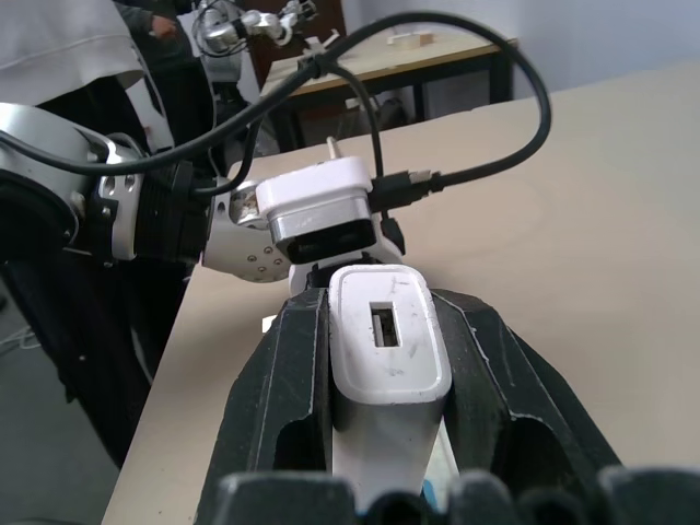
> Is the charger at [385, 345] farther from the camera than the spot at pixel [160, 403], or is it the other way around?
The spot at pixel [160, 403]
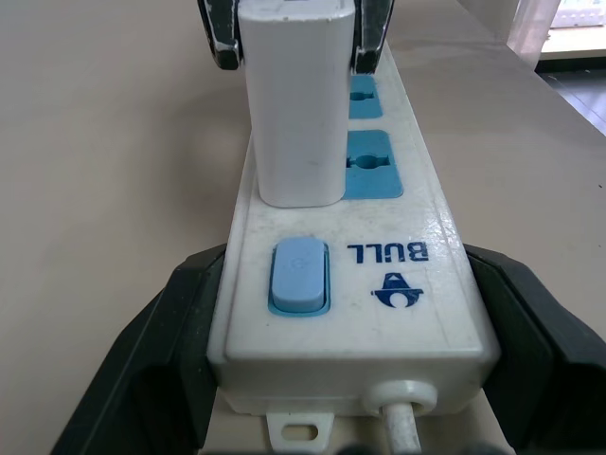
> Is the spot at pixel [260, 211] farther from the camera than the strip at [351, 312], or is it the other way around?
The spot at pixel [260, 211]
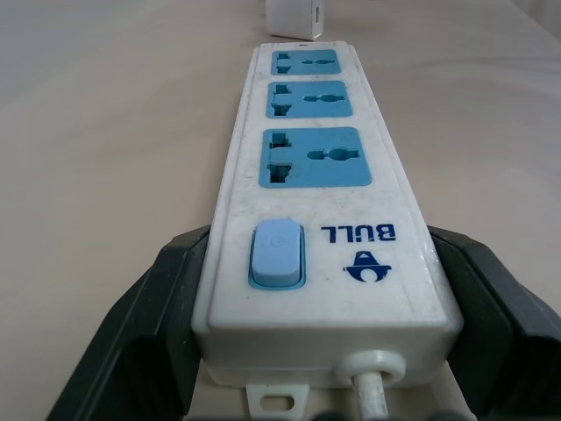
> Is the spot at pixel [437, 232] farther from the camera than the small white block at [294, 20], or is it the other way around?
The small white block at [294, 20]
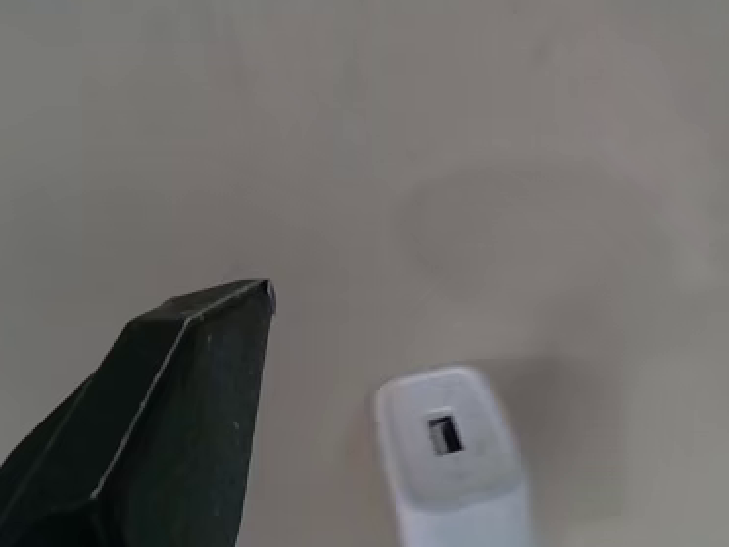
> Is the spot at pixel [240, 163] farther from the camera than the spot at pixel [249, 371], or is it the other way around?
The spot at pixel [240, 163]
